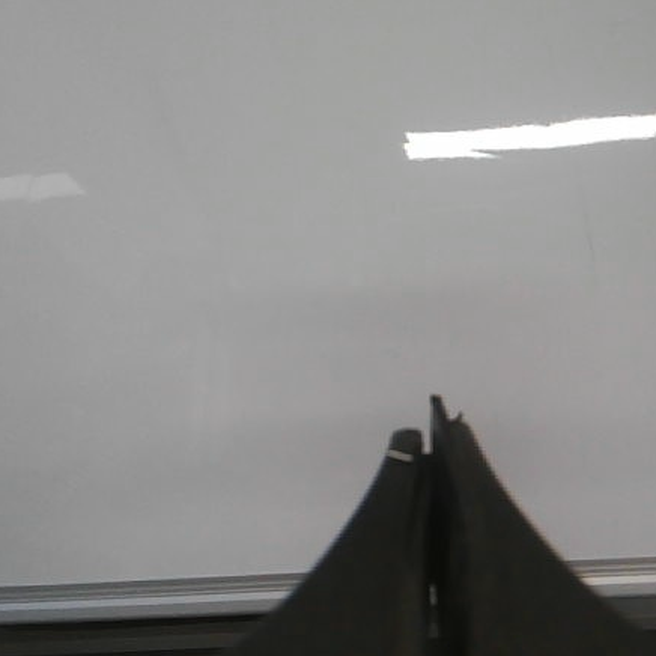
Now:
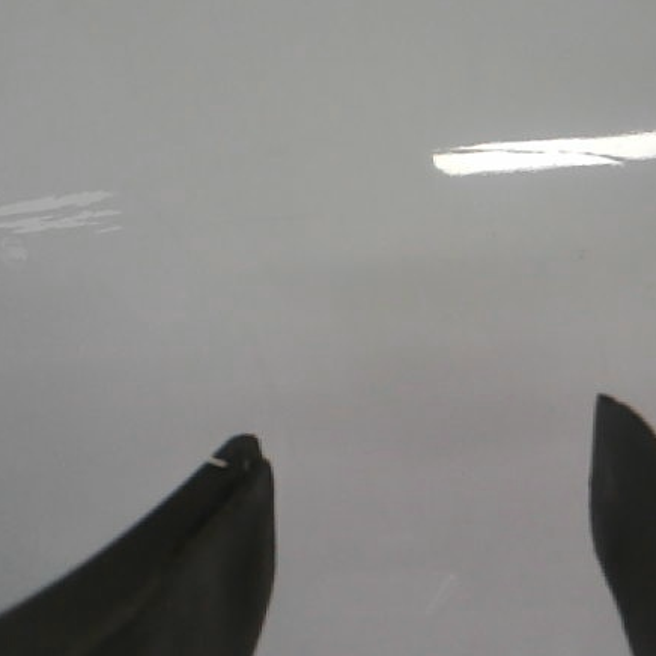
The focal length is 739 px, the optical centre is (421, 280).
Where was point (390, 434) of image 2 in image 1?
[320, 206]
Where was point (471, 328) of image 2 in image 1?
[413, 78]
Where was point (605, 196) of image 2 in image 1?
out of view
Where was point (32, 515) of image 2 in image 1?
out of view
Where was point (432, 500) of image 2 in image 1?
[367, 283]
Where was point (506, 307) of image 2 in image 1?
[453, 52]
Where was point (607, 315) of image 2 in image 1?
[568, 60]
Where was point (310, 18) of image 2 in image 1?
out of view
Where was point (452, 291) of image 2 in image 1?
[391, 33]
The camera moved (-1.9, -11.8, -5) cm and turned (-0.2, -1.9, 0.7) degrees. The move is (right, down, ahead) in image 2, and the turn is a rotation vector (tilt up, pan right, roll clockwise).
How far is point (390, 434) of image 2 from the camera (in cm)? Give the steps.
Same point in image 1: (320, 206)
Lens distortion: small
Corrected for the turn = (320, 206) rotated by (0.2, 1.9, -0.7) degrees = (344, 205)
Disparity in y = 205 − 434 = -229 px
Pixels from centre = 205 − 280 = -75 px
Depth = (focal length × move down − pixels from centre × move ahead) ÷ disparity = (739 × (-11.8) − (-75) × (-5)) ÷ (-229) = (-8720.2 − 375) ÷ (-229) = -9095.2 ÷ (-229) = 39.7 cm
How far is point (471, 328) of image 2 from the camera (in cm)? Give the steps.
Same point in image 1: (413, 78)
Lens distortion: small
Corrected for the turn = (413, 78) rotated by (0.2, 1.9, -0.7) degrees = (435, 75)
Disparity in y = 75 − 328 = -253 px
Pixels from centre = 75 − 280 = -205 px
Depth = (focal length × move down − pixels from centre × move ahead) ÷ disparity = (739 × (-11.8) − (-205) × (-5)) ÷ (-253) = (-8720.2 − 1025) ÷ (-253) = -9745.2 ÷ (-253) = 38.5 cm
